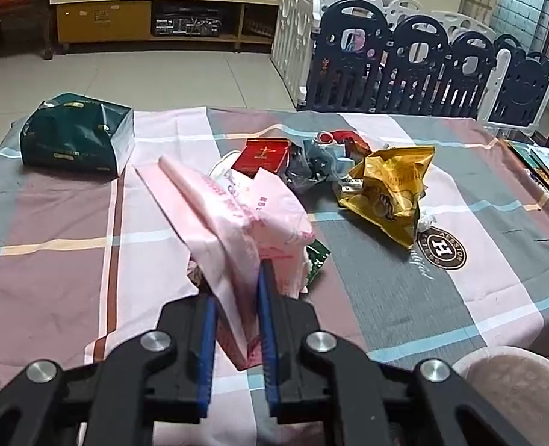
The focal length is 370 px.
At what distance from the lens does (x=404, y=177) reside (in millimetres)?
452

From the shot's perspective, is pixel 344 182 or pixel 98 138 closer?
pixel 98 138

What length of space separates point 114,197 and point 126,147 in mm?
88

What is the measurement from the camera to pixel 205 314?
0.301 feet

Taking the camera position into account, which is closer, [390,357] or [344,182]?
[390,357]

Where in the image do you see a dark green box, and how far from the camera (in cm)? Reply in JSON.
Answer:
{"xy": [79, 136], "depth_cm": 43.4}

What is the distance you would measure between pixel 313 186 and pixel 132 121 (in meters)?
0.283

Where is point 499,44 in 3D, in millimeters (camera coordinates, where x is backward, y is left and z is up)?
(-2292, -1845, 1330)

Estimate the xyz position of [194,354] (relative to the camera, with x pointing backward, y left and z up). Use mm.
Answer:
(-78, 17, -30)

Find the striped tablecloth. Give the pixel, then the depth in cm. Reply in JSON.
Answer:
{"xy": [58, 226], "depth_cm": 39.0}

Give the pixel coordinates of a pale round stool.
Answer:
[528,401]

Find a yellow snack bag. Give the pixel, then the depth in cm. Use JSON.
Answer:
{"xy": [392, 184], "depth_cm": 45.7}

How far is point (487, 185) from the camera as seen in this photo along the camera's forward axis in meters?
0.623

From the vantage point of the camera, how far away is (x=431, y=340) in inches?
14.56

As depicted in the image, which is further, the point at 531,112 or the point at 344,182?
the point at 531,112

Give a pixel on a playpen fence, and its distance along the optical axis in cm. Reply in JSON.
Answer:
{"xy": [419, 64], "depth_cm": 165.9}

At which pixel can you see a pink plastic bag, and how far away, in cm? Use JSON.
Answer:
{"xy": [245, 214], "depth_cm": 13.0}

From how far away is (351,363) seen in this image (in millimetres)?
73

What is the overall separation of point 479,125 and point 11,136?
1.026m

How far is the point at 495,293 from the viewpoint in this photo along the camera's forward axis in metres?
0.432

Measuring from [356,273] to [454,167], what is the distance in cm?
37.6

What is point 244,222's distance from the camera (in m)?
0.124

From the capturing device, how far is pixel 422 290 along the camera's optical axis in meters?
0.422
